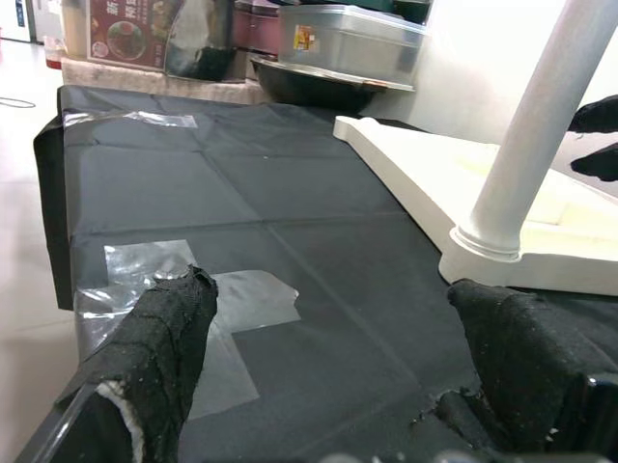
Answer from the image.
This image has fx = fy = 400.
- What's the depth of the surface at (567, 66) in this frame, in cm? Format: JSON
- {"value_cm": 25.5}
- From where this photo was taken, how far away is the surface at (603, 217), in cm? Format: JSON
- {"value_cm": 49.0}
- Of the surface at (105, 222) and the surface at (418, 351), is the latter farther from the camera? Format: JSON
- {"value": false}
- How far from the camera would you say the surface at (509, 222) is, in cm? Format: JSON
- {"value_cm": 30.4}
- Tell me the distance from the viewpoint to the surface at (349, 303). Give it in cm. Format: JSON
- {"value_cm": 27.2}
